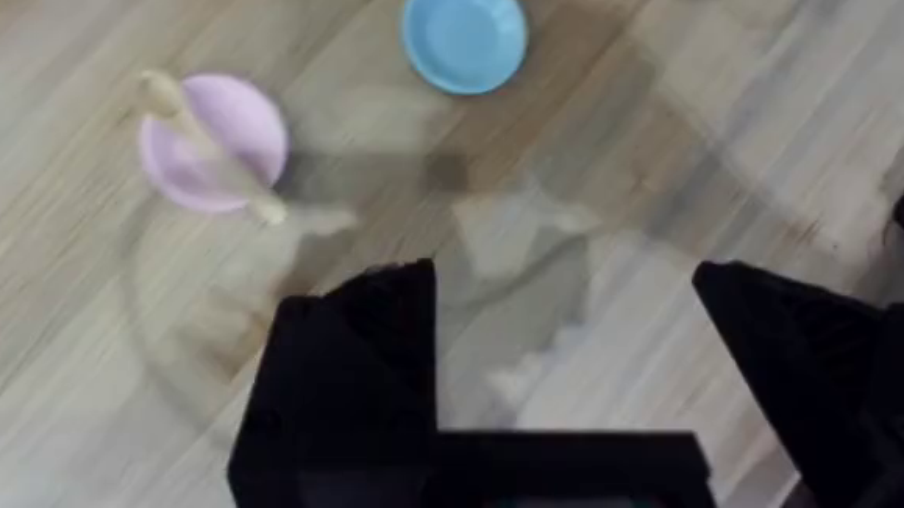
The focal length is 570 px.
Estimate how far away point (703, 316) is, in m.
0.399
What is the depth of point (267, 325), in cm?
34.1
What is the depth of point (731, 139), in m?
0.404
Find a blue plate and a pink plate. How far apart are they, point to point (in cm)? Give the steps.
Blue plate: pixel (464, 32), depth ≈ 36.2 cm
Pink plate: pixel (234, 110), depth ≈ 32.9 cm
Gap in the image plane ≈ 14.6 cm
Depth gap = 36.2 − 32.9 = 3.3 cm
Distance = √(gap in the image plane² + depth gap²) = √(14.6² + 3.3²) = 15.0 cm
